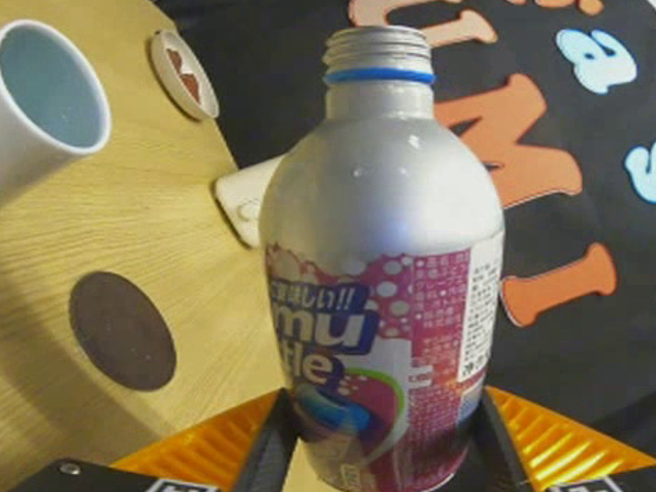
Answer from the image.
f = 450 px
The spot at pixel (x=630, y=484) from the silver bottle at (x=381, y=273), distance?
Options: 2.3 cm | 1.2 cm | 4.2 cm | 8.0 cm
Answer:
8.0 cm
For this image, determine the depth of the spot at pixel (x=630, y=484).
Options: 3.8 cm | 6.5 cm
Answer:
6.5 cm
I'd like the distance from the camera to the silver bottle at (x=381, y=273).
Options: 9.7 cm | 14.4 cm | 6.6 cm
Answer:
9.7 cm
